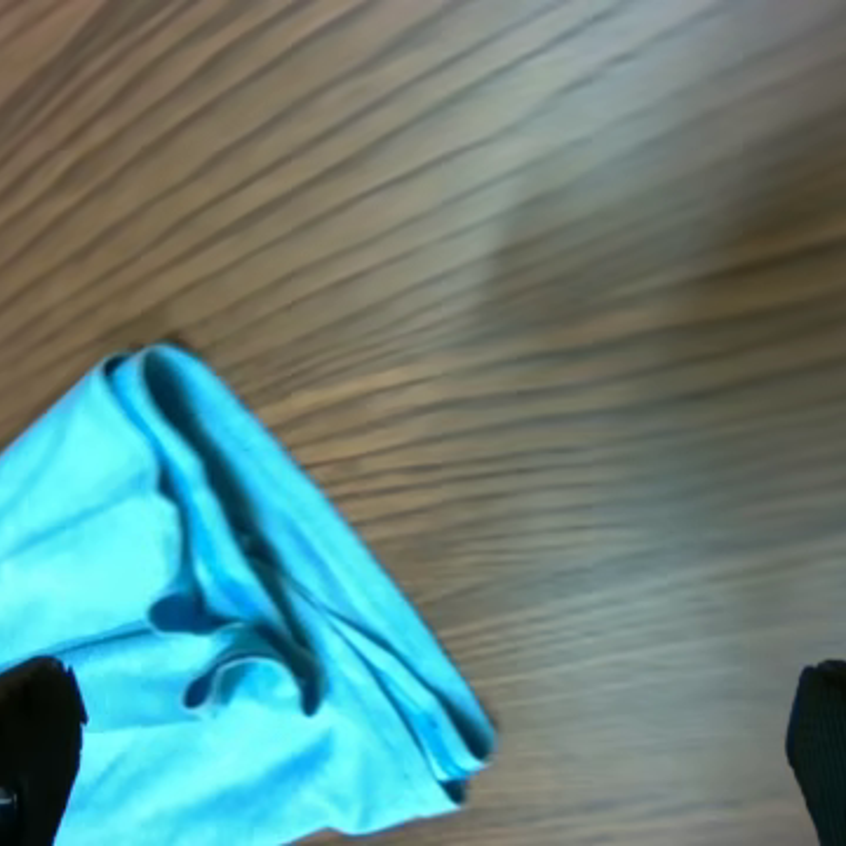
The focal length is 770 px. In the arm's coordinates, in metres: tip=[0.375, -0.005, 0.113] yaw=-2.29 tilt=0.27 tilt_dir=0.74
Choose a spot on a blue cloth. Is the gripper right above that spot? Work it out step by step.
Blue cloth: at (142, 553)
Spot straight below the gripper: (560, 380)
Error right in the picture ≈ -0.137 m
Error up in the picture ≈ -0.074 m
Picture right, in the arm's axes = (cos(yaw), sin(yaw)) = (cos(-2.29), sin(-2.29)) = (-0.659, -0.752)
Picture up, in the arm's axes = (-sin(yaw), cos(yaw)) = (0.752, -0.659)
Move = error right × picture right + error up × picture up = -0.137 × (-0.659, -0.752) + (-0.074) × (0.752, -0.659) = (0.035, 0.152) m
Target = tip + move = (0.375, -0.005) + (0.035, 0.152) = (0.410, 0.147) m
Distance to move = √(0.035² + 0.152²) = 0.156 m
Lined up (within 0.02 m)? 0.156 ≥ 0.02, so no
